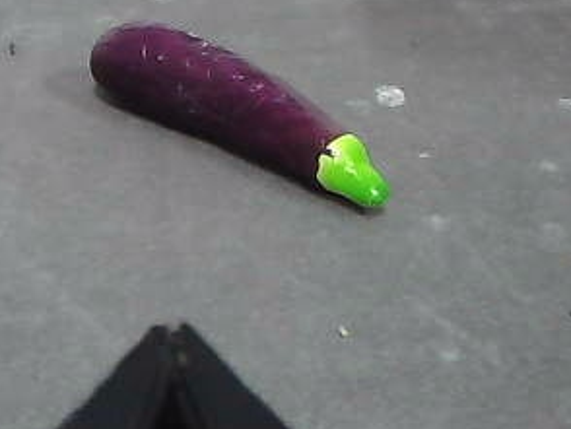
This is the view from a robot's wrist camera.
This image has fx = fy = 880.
[request] Depth estimate for point 37,129, please. (Unit: cm)
[reply] Roughly 41.7cm
[request] Work out how far the eggplant near 234,107 is from point 401,336. (Unit: cm)
[reply] Roughly 13.4cm
[request] camera distance: the eggplant near 234,107 less than point 401,336?
[reply] Nope
